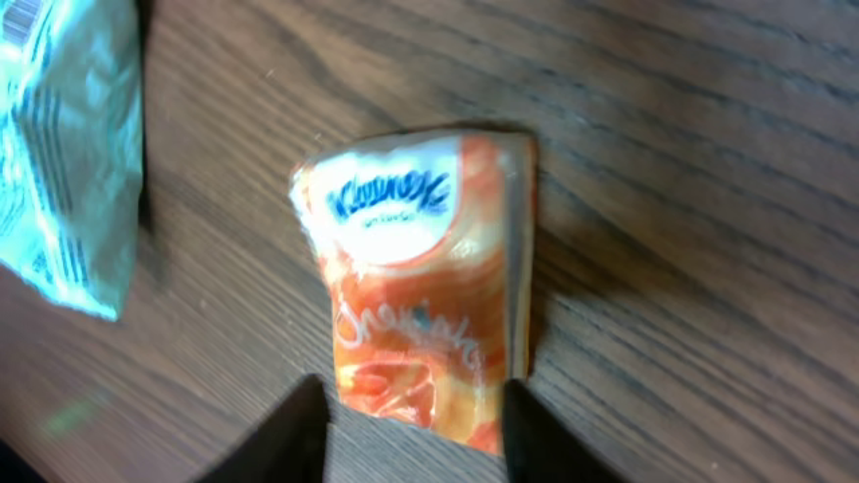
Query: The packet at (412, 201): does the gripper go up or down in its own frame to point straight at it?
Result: up
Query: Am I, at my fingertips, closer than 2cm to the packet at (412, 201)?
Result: no
